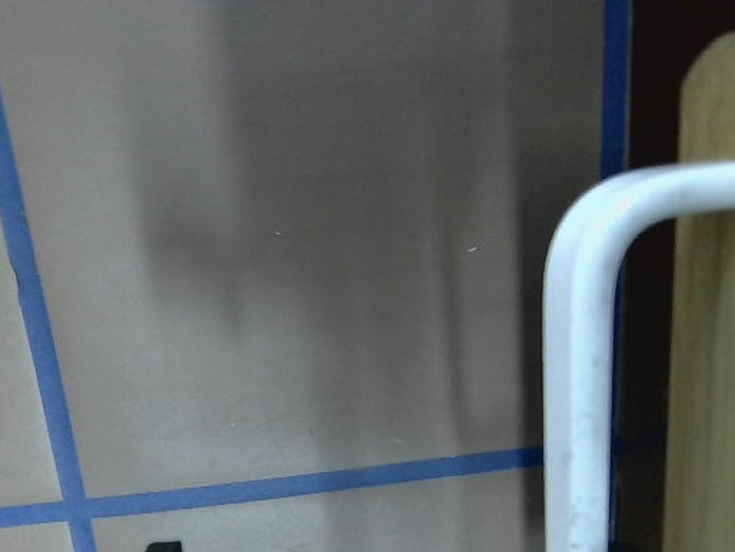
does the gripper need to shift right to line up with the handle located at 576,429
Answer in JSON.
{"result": true}
